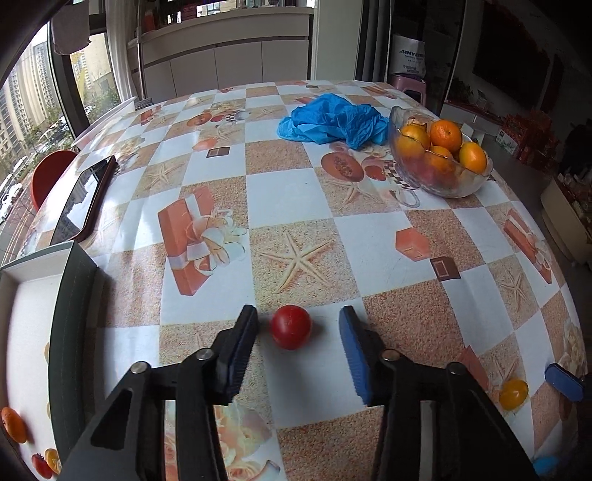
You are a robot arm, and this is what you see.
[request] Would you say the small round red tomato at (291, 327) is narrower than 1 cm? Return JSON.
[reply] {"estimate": false}
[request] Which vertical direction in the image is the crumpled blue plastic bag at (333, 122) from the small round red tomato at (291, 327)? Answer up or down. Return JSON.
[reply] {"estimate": "up"}
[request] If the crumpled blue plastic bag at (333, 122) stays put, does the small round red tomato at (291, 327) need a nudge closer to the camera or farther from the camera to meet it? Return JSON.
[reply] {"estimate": "farther"}
